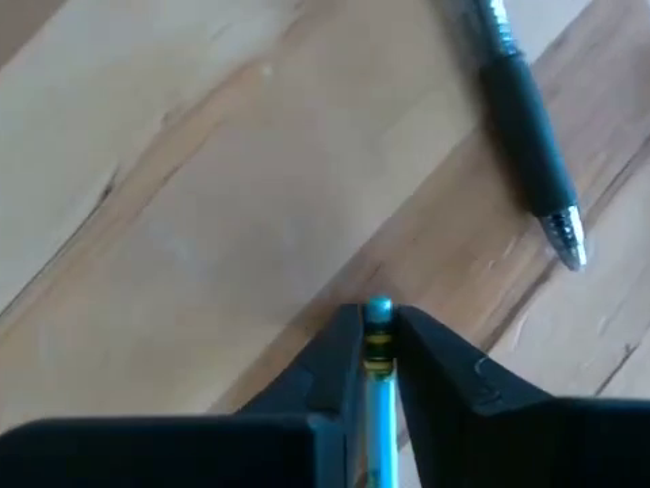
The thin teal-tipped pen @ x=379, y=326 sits 3.6 inches from the camera.
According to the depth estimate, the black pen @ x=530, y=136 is 3.5 inches from the camera.
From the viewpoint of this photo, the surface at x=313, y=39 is 3.3 inches away.
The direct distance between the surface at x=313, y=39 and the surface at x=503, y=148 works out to 1.7 inches.
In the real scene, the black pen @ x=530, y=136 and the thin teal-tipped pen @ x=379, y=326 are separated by 1.9 inches, point to point.
